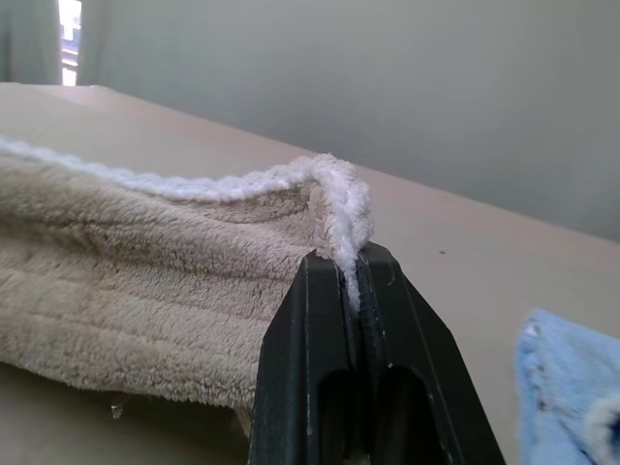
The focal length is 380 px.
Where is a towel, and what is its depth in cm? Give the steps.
Location: (145, 283)
Edges: (174, 399), (186, 179)
Apparent size = √((186 − 174)² + (399 − 179)²) = 220 px
True size ≈ 6.1 cm
Depth = focal length × true size ÷ apparent size = 380 × 6.1 ÷ 220 = 10.5 cm
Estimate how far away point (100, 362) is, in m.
0.098
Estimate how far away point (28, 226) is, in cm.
10.7
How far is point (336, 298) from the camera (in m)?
0.071
